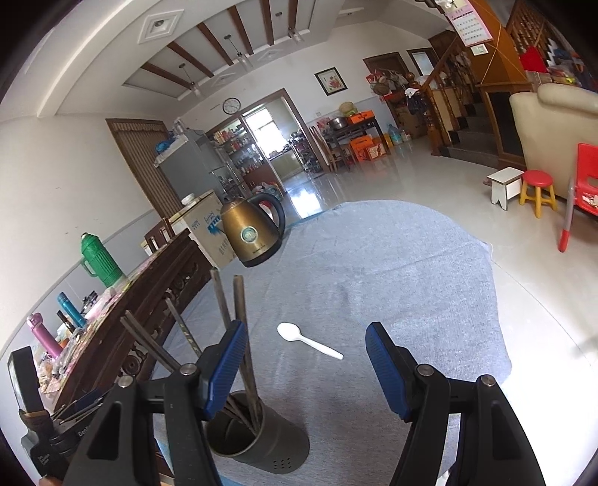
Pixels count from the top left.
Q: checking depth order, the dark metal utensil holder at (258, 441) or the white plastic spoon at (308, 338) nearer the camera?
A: the dark metal utensil holder
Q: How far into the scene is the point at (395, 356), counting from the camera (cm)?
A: 8.2cm
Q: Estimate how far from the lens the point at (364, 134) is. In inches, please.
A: 144.8in
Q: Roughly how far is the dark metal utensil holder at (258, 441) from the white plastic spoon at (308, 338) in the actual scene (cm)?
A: 21.0cm
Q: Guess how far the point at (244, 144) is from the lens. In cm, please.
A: 406.8cm
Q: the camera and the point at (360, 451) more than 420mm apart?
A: no
